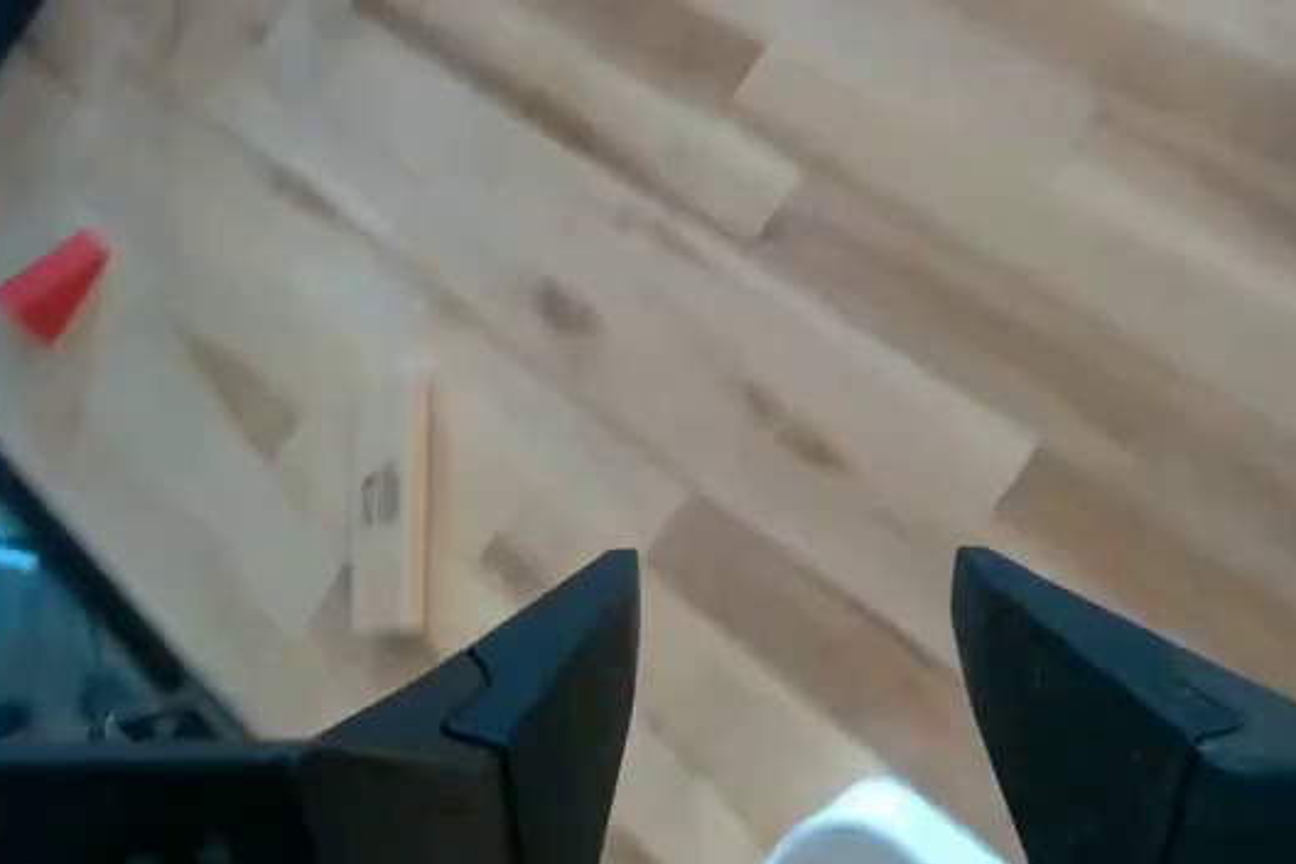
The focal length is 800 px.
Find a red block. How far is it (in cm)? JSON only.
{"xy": [52, 281], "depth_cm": 44.4}
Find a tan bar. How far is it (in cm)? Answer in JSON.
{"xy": [391, 501], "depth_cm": 36.0}
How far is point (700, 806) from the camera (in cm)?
31.6
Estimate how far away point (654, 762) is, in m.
0.32
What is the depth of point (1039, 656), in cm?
8.1
